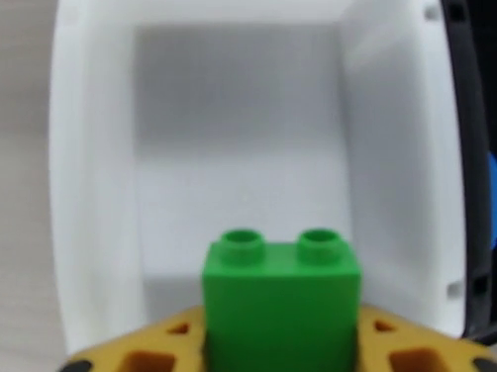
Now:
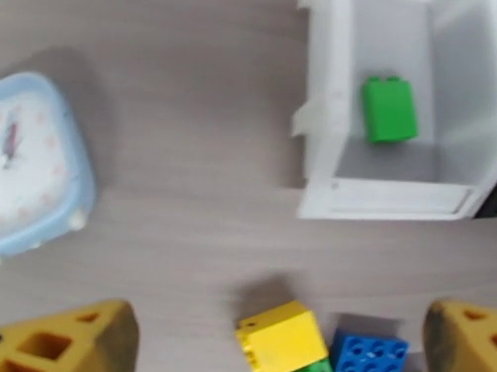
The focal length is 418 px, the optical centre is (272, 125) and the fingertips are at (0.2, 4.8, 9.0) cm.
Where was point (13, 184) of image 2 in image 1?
out of view
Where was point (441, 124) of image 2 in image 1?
[362, 243]
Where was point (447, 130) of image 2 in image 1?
[371, 258]
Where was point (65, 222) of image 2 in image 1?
out of view
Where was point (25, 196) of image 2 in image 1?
out of view
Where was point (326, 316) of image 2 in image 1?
out of view
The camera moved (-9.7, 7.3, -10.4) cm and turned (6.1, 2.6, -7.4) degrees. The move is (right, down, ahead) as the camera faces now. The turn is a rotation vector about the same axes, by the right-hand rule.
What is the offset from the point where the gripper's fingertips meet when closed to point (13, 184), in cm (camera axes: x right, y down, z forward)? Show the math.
In image 1: out of view, so can't triangulate
Depth ≈ 18.7 cm
Right of the camera ≈ -13.9 cm
Down from the camera ≈ 3.2 cm
Offset = (right, down, depth) − fingertips = (-13.9, 3.2, 18.7) − (0.2, 4.8, 9.0) = (-14.1, -1.6, 9.7) cm
If I closed now, would that point be between the fingertips? no
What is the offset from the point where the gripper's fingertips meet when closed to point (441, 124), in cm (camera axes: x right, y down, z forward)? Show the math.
In image 1: (362, 243)
Lens distortion: small
Without the rotation = (362, 243) rotated by (-6.1, -2.6, 7.4) degrees = (326, 301)
Disparity in y = 301 − 124 = 177 px
Pixels from centre = 301 − 125 = 176 px
Depth = (focal length × move down − pixels from centre × move ahead) ÷ disparity = (418 × 7.3 − 176 × (-10.4)) ÷ 177 = (3051.4 − (-1830.4)) ÷ 177 = 4881.8 ÷ 177 = 27.6 cm
Right of the camera ≈ 11.9 cm
Down from the camera ≈ -0.1 cm
Offset = (right, down, depth) − fingertips = (11.9, -0.1, 27.6) − (0.2, 4.8, 9.0) = (11.7, -4.9, 18.6) cm
If I closed now, would that point be between the fingertips? no
